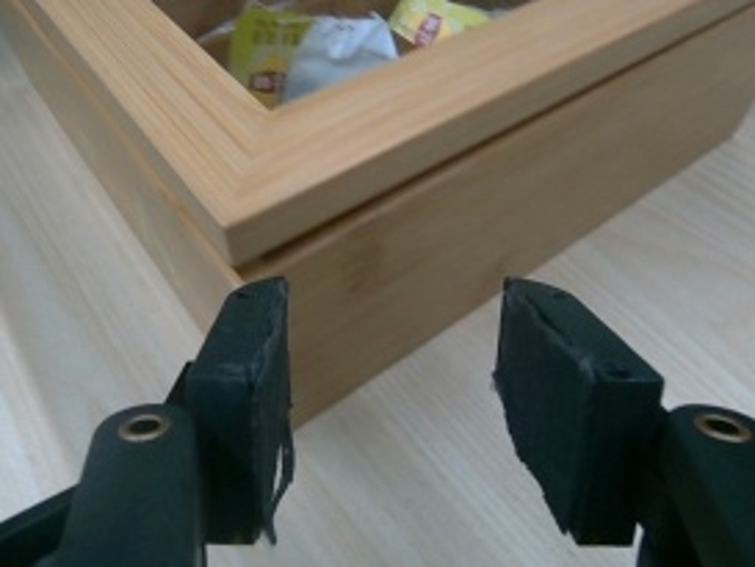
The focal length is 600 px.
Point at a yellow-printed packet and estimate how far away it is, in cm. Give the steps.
Pixel: (266, 31)
Opposite edges: (232, 39), (289, 62)
Span in the image = sqrt((289 - 232)^2 + (62 - 39)^2) = 61 px
Physical span ≈ 1.7 cm
Distance from the camera = focal length * physical span / span in the image = 600 * 1.7 / 61 = 16.7 cm
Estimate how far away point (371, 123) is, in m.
0.121
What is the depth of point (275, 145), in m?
0.116
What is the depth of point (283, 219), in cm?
11.1
